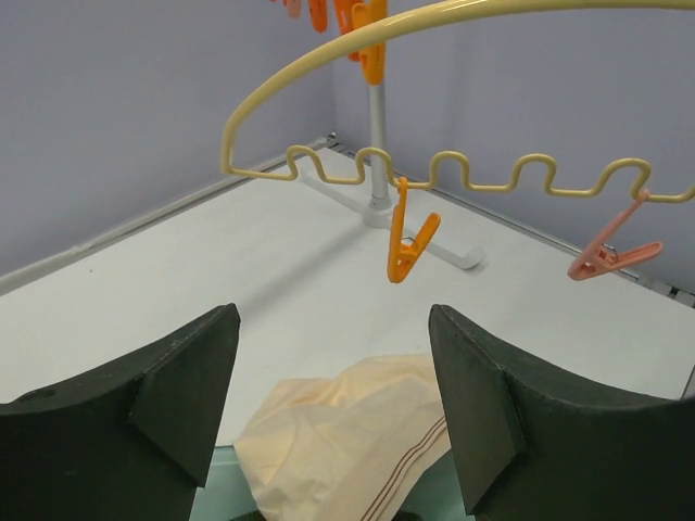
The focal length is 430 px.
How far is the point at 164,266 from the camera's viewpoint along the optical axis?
60.4 centimetres

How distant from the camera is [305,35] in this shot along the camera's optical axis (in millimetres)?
782

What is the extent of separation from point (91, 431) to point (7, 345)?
1.855 ft

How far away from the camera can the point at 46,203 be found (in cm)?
59.6

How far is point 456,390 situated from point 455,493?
0.291 meters

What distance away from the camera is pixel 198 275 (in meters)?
0.589

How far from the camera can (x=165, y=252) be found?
627mm

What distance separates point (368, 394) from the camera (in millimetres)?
421

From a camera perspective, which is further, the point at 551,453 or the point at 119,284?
the point at 119,284

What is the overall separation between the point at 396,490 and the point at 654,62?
1.825ft

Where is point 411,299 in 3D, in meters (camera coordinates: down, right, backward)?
(0.042, 0.078, -0.552)

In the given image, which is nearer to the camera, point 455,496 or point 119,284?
point 455,496

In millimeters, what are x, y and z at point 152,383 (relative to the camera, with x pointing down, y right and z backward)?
(24, -40, -86)

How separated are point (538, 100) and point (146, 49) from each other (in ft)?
1.867

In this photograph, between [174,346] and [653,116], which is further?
[653,116]

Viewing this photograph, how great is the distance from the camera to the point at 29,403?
0.066 metres

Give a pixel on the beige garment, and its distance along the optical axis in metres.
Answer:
(348, 445), 0.320 metres

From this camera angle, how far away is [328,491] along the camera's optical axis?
290 mm
